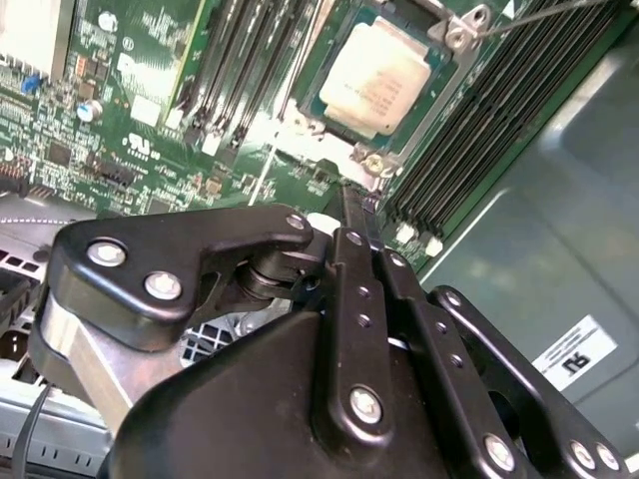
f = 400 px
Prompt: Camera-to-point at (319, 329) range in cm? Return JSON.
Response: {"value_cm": 8.4}

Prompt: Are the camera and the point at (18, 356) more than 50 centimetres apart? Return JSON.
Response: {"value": false}

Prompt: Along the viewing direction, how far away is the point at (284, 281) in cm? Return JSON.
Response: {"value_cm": 11.3}

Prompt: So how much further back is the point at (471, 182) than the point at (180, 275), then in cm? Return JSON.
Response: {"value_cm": 14.5}

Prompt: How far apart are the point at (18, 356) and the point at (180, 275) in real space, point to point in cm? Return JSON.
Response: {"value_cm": 20.7}

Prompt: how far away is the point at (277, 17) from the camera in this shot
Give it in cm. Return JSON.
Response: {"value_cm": 17.7}

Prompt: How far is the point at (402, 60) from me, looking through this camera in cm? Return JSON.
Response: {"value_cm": 18.1}

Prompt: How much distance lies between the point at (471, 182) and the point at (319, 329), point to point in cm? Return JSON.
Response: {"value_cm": 16.7}

